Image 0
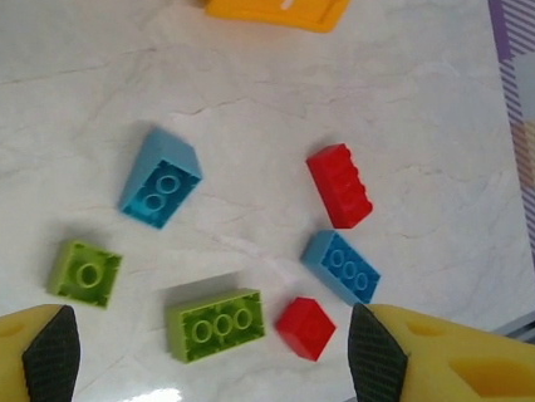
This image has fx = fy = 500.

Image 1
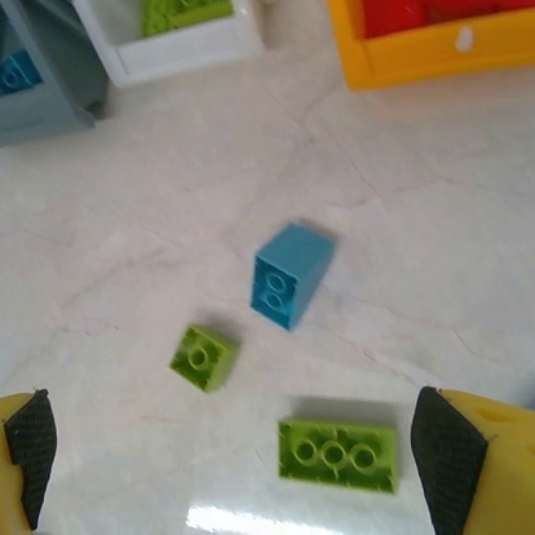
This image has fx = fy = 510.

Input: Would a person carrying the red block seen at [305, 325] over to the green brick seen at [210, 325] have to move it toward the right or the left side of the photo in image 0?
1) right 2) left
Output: 2
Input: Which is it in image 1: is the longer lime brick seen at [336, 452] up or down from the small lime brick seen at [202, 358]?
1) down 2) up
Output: 1
